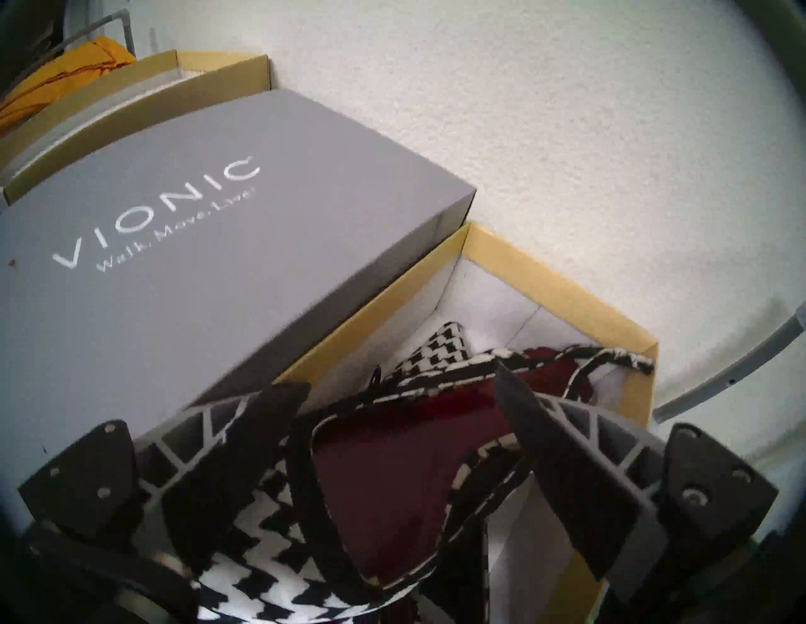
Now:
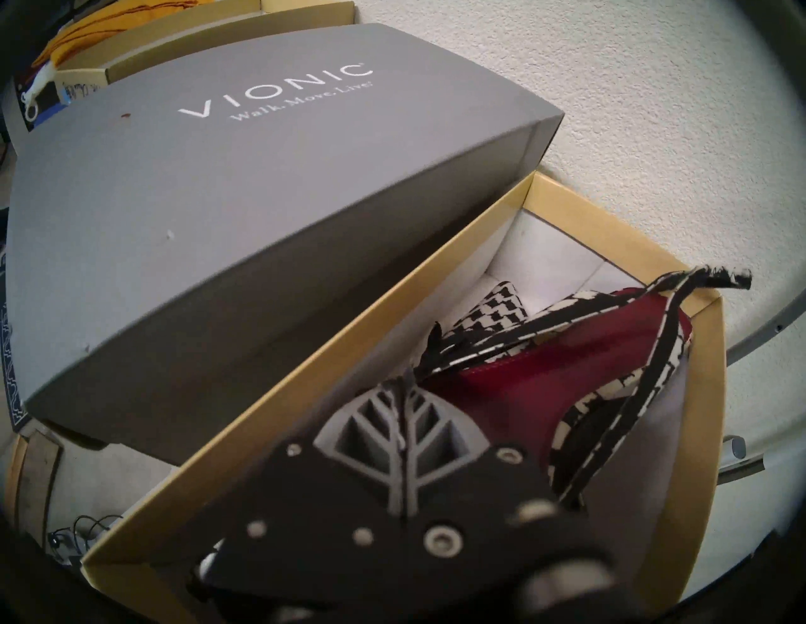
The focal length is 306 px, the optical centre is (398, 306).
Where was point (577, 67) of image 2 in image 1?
[495, 123]
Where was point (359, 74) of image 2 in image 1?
[244, 176]
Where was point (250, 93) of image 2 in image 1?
[120, 224]
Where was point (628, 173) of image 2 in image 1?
[555, 230]
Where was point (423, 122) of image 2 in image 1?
[307, 241]
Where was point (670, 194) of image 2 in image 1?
[602, 250]
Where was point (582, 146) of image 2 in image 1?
[506, 205]
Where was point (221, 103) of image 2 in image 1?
[91, 242]
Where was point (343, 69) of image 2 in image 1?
[227, 171]
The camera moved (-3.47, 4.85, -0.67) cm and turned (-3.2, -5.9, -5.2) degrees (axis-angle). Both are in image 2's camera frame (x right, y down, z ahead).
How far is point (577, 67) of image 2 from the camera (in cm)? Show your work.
Same point in image 1: (495, 123)
Lens distortion: too large to triangulate
Depth ≈ 19.8 cm
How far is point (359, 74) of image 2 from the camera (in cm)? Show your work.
Same point in image 1: (244, 176)
Lens distortion: too large to triangulate
Depth ≈ 15.9 cm
